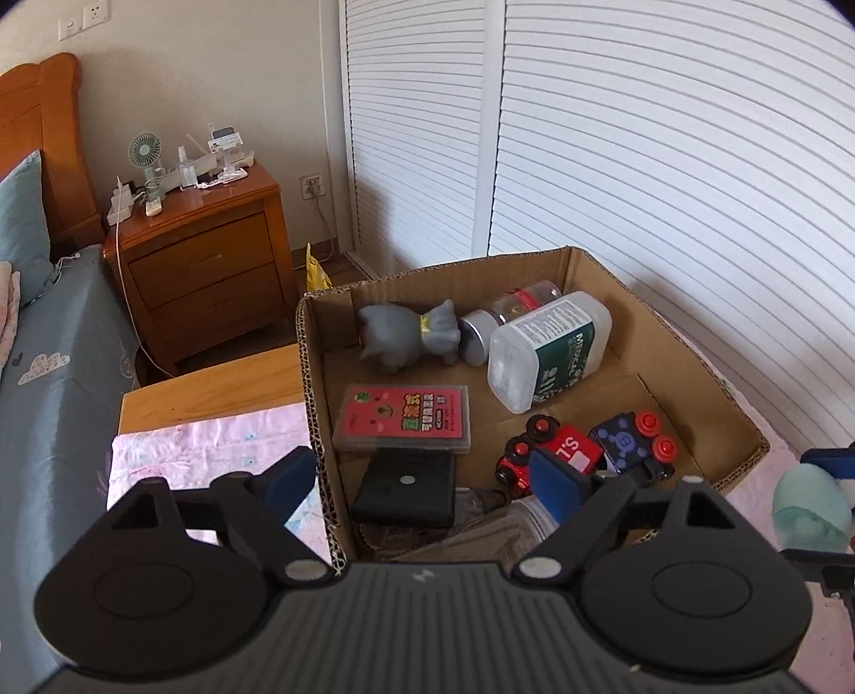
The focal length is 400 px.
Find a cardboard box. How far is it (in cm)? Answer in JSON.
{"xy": [648, 369], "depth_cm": 28.0}
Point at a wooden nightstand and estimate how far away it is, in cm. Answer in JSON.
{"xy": [206, 268], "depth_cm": 88.3}
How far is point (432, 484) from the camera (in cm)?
20.8
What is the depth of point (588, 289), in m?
0.339
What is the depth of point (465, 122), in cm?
68.5
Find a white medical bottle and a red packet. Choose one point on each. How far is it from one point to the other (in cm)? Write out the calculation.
White medical bottle: at (553, 345), depth ≈ 24.3 cm
Red packet: at (378, 415), depth ≈ 26.2 cm
Offset in the image plane ≈ 12.1 cm
Depth offset = 26.2 - 24.3 = 1.9 cm
Straight-line distance = sqrt(offset in the image plane^2 + depth offset^2) = sqrt(12.1^2 + 1.9^2) = 12.2 cm
